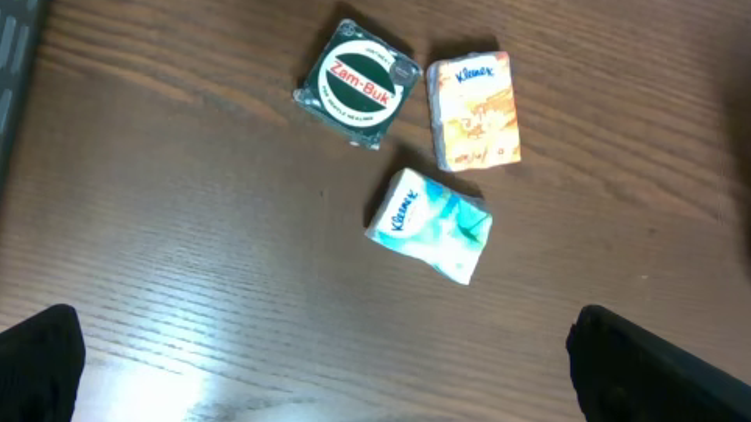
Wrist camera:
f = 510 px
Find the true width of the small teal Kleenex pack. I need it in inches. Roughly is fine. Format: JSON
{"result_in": 2}
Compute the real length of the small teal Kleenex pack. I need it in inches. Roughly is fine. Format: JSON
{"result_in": 3}
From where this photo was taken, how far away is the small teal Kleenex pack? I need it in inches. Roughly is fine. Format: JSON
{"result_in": 13}
